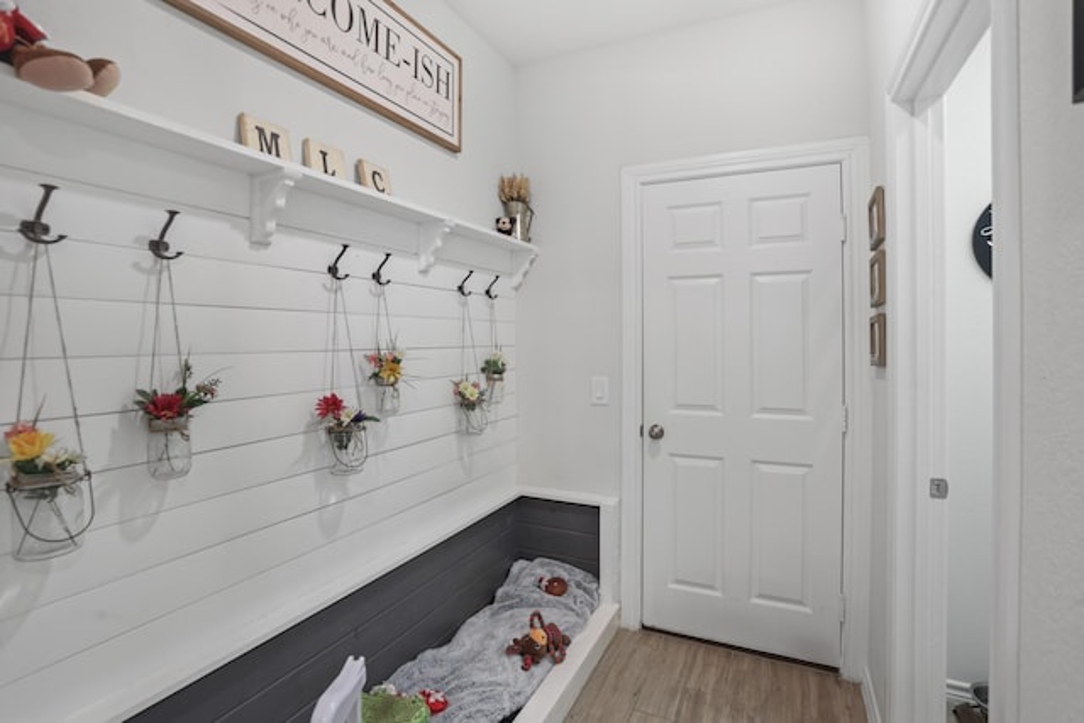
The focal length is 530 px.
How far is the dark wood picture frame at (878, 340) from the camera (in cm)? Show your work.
Edge pixels: (878, 312), (878, 367)
Physical size ≈ 17.8 cm
Apparent size = 367 - 312 = 55 px
Distance from the camera = focal length * physical size / apparent size = 530 * 17.8 / 55 = 171.5 cm
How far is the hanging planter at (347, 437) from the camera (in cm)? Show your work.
Edge pixels: (337, 393), (337, 470)
Physical size ≈ 23.4 cm
Apparent size = 470 - 393 = 77 px
Distance from the camera = focal length * physical size / apparent size = 530 * 23.4 / 77 = 161.1 cm
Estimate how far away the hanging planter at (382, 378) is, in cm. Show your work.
Edge pixels: (381, 350), (391, 414)
Physical size ≈ 21.6 cm
Apparent size = sqrt((391 - 381)^2 + (414 - 350)^2) = 65 px
Distance from the camera = focal length * physical size / apparent size = 530 * 21.6 / 65 = 176.1 cm
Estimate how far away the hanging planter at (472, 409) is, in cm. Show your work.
Edge pixels: (464, 377), (481, 433)
Physical size ≈ 24.8 cm
Apparent size = sqrt((481 - 464)^2 + (433 - 377)^2) = 59 px
Distance from the camera = focal length * physical size / apparent size = 530 * 24.8 / 59 = 222.8 cm
